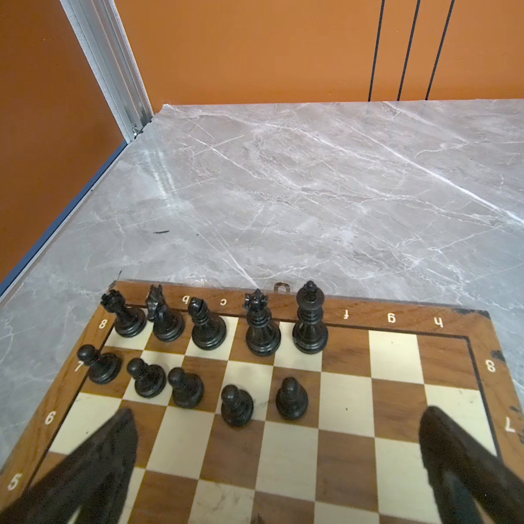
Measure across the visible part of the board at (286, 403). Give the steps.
Physical size ≈ 24.5 cm
Endpoints: (40, 403), (519, 403)
Apparent size = 519 - 40 = 479 px
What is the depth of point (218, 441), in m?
0.14
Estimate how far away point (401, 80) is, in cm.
37.9
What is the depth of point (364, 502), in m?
0.12
